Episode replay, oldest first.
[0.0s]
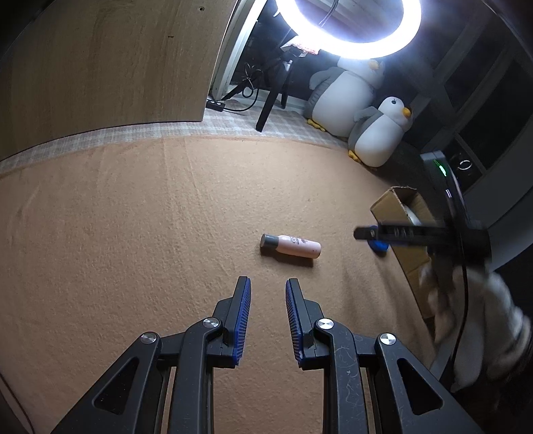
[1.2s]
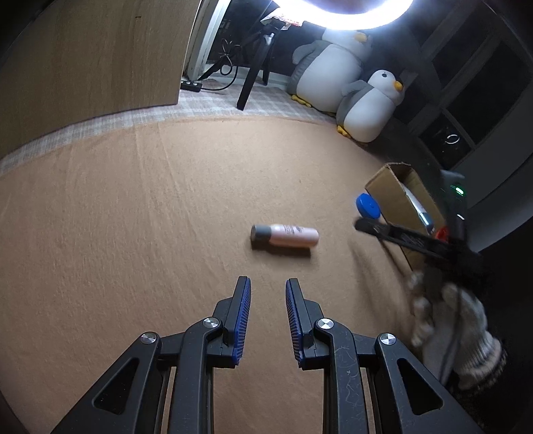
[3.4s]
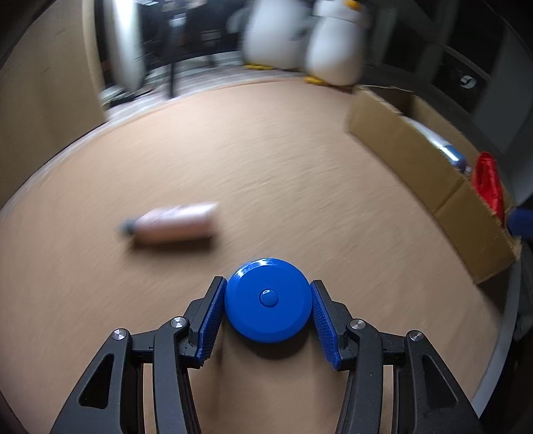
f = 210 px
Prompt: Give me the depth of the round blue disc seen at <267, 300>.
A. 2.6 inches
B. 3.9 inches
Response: B

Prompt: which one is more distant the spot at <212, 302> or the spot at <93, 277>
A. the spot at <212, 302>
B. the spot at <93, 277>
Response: B

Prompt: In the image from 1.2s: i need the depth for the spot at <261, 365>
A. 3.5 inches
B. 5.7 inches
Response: B

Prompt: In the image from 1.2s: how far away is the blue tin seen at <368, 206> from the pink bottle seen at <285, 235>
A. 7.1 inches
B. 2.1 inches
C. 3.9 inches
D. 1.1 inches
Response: A

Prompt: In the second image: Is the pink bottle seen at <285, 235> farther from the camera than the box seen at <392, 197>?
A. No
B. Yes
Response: A

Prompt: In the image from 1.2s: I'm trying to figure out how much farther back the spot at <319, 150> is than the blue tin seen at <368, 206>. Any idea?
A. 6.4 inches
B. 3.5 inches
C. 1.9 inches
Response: C

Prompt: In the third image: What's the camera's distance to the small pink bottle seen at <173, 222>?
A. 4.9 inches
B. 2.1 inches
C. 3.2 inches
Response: A

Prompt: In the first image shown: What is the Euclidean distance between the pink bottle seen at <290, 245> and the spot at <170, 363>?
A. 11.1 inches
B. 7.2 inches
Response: B

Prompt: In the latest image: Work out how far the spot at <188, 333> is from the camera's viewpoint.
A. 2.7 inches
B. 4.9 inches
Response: A

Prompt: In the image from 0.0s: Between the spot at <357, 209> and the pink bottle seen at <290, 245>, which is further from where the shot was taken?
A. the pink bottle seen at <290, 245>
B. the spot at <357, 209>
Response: B

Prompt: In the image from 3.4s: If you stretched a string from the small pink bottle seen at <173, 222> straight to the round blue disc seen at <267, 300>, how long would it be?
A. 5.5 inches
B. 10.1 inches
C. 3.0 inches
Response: C

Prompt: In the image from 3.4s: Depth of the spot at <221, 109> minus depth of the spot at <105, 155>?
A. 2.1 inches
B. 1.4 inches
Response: A

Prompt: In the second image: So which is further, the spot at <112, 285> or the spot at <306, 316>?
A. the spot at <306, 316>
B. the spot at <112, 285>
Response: B

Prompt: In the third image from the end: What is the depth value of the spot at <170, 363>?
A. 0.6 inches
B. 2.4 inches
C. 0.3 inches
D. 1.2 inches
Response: B

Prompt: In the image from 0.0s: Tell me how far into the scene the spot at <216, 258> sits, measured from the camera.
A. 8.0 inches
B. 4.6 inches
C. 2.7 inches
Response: A

